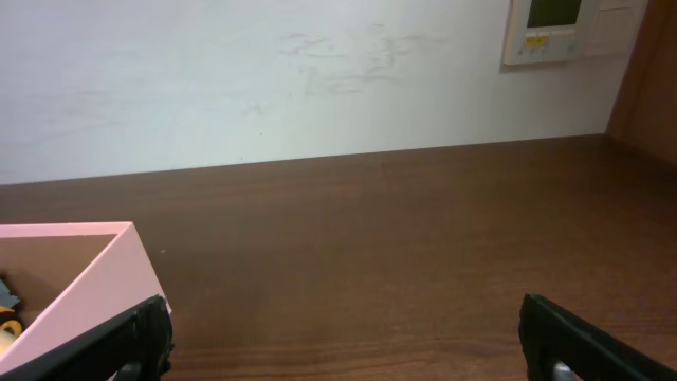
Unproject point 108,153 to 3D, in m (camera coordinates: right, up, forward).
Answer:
(-0.397, 0.062, 0.595)

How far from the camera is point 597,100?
0.630 m

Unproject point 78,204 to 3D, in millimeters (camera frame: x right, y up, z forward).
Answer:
(-397, -24, 526)

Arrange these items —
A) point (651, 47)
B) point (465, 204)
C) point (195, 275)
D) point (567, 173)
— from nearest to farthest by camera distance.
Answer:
point (195, 275)
point (465, 204)
point (567, 173)
point (651, 47)

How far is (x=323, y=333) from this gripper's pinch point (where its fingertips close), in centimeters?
21.9

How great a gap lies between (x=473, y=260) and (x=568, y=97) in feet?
1.486

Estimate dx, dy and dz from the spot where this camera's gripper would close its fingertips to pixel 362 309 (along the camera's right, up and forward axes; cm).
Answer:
(2.5, -7.6, 22.0)

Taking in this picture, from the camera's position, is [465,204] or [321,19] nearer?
[465,204]

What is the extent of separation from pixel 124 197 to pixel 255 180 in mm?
206

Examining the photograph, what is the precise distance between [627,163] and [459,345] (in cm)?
48.2

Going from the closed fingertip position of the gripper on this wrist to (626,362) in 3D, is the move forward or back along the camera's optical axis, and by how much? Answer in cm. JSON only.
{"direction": "back", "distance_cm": 3.4}

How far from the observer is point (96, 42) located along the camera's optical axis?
1.686 feet

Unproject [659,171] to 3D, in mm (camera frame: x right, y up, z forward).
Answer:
(489, 26, 513)

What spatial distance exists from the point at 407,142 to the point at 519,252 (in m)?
0.314

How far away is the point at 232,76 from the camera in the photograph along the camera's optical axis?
0.555m

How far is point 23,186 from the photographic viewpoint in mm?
595

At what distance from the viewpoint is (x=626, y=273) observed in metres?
0.334

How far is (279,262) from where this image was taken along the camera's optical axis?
380mm

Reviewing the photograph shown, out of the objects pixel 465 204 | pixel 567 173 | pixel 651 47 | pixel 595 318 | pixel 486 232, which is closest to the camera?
pixel 595 318

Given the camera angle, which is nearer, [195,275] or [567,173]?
[195,275]

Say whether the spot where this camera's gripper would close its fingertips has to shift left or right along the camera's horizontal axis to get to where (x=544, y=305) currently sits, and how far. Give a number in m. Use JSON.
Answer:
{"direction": "right", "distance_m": 0.052}

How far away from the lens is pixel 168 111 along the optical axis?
571mm

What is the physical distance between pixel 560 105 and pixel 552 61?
3.33 inches

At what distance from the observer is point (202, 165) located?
0.620 meters

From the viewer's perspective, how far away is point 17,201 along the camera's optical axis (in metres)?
0.545

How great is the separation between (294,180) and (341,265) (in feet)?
0.724

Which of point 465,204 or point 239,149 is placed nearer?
point 465,204
